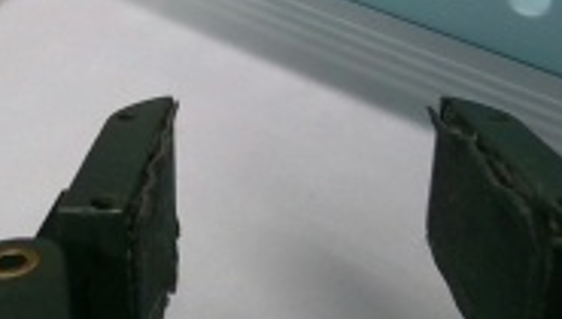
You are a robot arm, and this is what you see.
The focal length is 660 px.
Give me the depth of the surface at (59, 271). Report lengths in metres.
Close to 0.065 m.
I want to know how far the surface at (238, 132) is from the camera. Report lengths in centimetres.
It's roughly 15.2 cm from the lens.
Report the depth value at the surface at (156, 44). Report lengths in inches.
6.6 in.
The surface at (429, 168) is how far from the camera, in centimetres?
Maybe 14.6 cm.
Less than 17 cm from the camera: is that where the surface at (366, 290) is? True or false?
True
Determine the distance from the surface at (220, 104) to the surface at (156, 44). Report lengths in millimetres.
Straight line: 27 mm.
